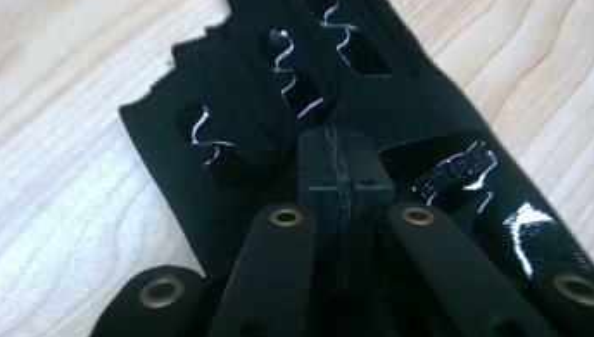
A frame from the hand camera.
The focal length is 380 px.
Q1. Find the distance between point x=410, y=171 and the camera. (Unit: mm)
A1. 113mm

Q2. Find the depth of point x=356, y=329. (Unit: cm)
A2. 9.3cm

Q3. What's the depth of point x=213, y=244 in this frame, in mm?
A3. 99mm

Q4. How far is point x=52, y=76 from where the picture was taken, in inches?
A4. 4.9in

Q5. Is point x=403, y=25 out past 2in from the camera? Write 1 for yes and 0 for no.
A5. 1

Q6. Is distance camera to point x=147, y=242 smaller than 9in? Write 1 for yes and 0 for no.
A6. 1

